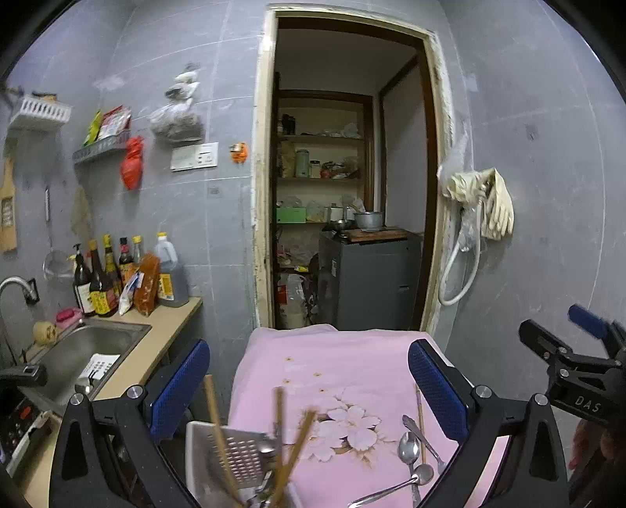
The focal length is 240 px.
Of the grey cabinet @ [368, 281] and the pink cloth-covered table @ [333, 364], the one sitting further away is the grey cabinet.
How much farther the chopstick @ [420, 410] is than the white perforated utensil holder @ [231, 461] from the camera: 18 cm.
The camera depth at the doorway @ [344, 195] is 206 cm.
The camera sees the surface at [180, 231] at a depth of 74 cm.
